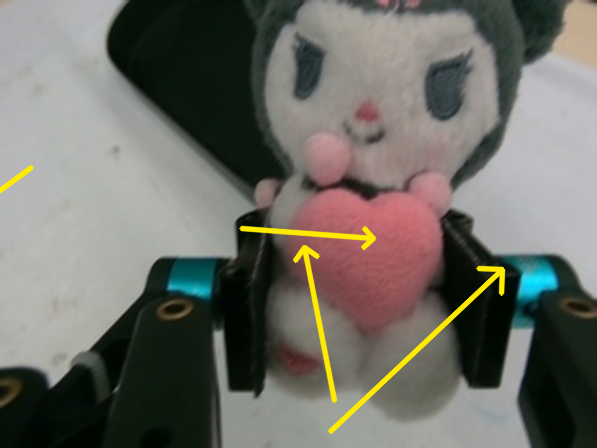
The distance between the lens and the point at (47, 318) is 24.0 cm.
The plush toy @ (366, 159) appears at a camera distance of 6.4 cm.
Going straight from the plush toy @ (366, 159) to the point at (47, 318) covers 24.5 cm.
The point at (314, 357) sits 7.1 cm from the camera.
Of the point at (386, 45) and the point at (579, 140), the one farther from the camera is the point at (579, 140).
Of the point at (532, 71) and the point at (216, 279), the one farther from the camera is the point at (532, 71).
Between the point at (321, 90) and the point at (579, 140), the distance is 22.0 cm.
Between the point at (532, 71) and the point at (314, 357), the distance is 26.2 cm.
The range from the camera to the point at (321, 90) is 6.5 cm.
